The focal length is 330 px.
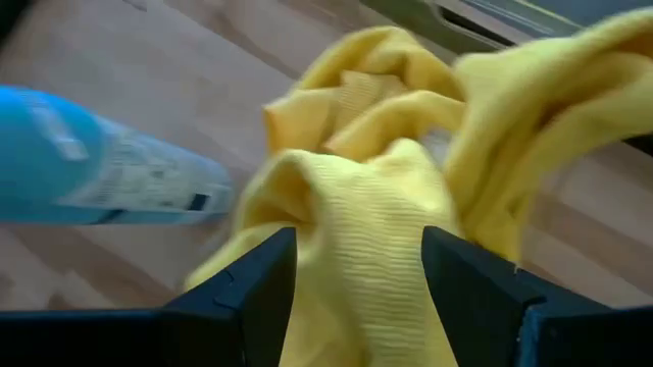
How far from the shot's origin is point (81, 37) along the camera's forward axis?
341 millimetres

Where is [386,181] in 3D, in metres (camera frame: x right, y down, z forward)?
(0.026, -0.001, 0.159)

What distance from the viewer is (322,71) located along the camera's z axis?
210 millimetres

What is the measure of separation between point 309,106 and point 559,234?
224mm

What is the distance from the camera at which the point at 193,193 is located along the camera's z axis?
0.235 metres

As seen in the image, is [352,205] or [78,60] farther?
[78,60]

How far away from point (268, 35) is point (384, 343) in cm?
28.7

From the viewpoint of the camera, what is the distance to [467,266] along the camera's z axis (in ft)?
0.254

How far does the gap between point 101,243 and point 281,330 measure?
0.304 m

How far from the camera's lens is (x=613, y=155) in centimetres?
26.7

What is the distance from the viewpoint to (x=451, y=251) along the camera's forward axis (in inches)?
3.36

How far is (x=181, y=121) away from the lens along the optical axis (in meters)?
0.317

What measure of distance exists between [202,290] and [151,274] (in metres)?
0.282

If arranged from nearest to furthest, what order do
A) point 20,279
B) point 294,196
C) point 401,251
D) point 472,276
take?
1. point 472,276
2. point 401,251
3. point 294,196
4. point 20,279

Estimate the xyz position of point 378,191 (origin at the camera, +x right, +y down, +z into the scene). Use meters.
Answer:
(0.021, 0.003, 0.154)

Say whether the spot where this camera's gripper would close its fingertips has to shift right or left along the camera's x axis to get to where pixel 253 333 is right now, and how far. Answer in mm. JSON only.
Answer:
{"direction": "left", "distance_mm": 26}

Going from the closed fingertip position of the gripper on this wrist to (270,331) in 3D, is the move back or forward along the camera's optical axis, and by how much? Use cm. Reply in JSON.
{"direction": "back", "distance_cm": 3.3}

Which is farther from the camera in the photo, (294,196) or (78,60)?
(78,60)

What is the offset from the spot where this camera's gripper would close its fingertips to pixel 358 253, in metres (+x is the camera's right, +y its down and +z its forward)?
(0.001, 0.011, 0.035)

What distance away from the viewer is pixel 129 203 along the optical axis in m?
0.178

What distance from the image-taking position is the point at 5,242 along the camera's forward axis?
1.056 feet

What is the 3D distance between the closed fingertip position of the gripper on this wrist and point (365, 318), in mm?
54

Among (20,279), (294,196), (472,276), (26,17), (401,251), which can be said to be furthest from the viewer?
(26,17)

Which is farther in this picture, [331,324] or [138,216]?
[138,216]

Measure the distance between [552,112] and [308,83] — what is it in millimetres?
134

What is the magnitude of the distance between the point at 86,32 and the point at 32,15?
6.8 centimetres

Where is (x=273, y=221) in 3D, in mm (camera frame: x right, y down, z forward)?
(-34, 21, 191)
